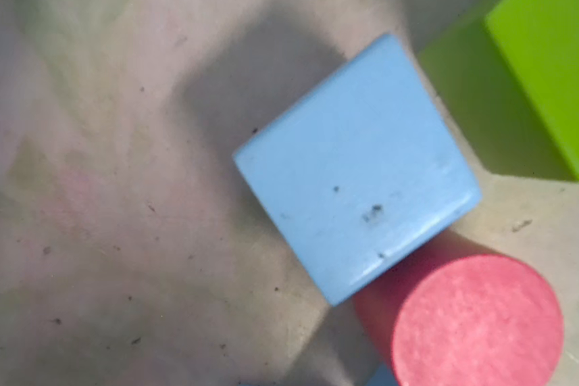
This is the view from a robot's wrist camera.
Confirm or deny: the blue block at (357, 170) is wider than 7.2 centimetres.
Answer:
No
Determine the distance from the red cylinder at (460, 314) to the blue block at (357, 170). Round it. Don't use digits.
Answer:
Three centimetres
